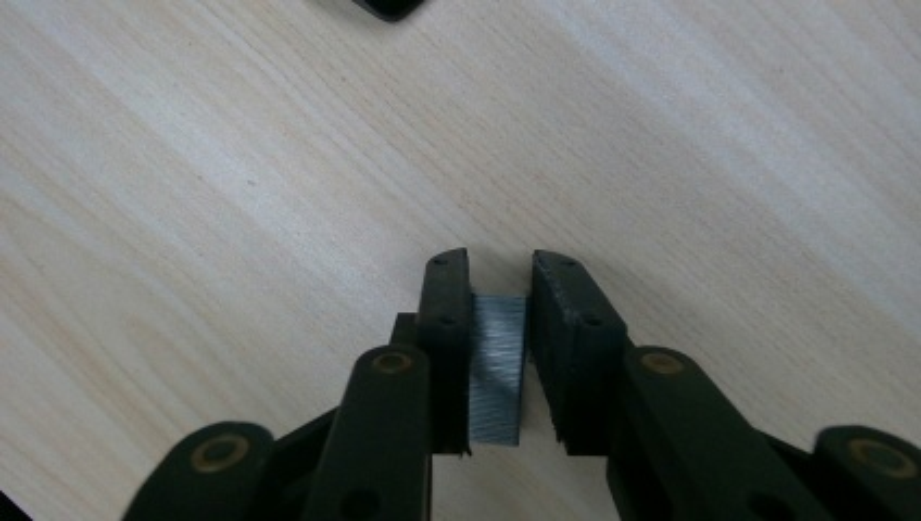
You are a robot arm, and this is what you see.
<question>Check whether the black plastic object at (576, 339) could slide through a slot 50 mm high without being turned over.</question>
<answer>yes</answer>
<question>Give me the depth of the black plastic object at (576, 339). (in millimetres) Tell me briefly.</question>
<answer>The estimated depth of the black plastic object at (576, 339) from the camera is 84 mm.</answer>
